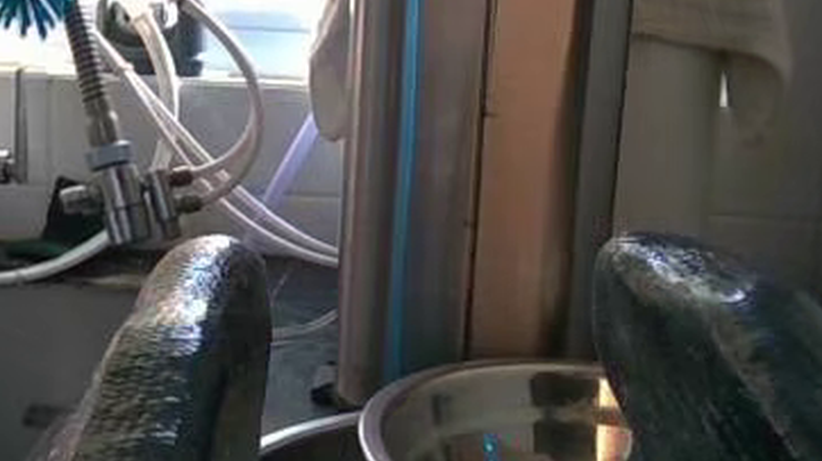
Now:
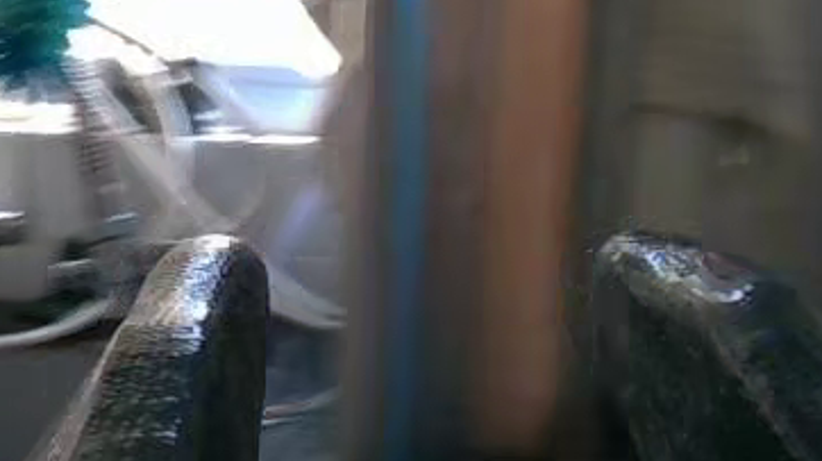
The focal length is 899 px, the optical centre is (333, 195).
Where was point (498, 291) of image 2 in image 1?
[500, 197]
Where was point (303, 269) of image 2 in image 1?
[298, 208]
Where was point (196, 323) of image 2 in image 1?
on the gripper
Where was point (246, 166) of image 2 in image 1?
[237, 106]
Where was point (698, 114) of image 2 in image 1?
[691, 45]
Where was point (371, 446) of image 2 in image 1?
[373, 352]
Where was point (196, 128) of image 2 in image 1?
[186, 70]
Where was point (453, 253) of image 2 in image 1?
[455, 159]
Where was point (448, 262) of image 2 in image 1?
[451, 168]
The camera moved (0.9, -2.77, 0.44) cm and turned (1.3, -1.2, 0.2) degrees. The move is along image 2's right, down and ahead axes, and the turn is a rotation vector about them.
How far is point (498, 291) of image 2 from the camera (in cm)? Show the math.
Same point in image 1: (500, 197)
Lens distortion: small
Without the rotation = (500, 197) rotated by (-1.3, 1.2, -0.2) degrees = (520, 217)
Shift in y = 217 - 291 = -74 px
Pixels from centre = 217 - 195 = 22 px
Depth = (focal length × move down - pixels from centre × move ahead) / shift = (899 × (-2.77) - 22 × 0.44) / (-74) = (-2490.23 - 9.68) / (-74) = -2499.91 / (-74) = 33.8 cm
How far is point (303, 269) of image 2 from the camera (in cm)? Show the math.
Same point in image 1: (298, 208)
Lens distortion: small
Without the rotation = (298, 208) rotated by (-1.3, 1.2, -0.2) degrees = (317, 228)
Shift in y = 228 - 269 = -41 px
Pixels from centre = 228 - 195 = 33 px
Depth = (focal length × move down - pixels from centre × move ahead) / shift = (899 × (-2.77) - 33 × 0.44) / (-41) = (-2490.23 - 14.52) / (-41) = -2504.75 / (-41) = 61.1 cm
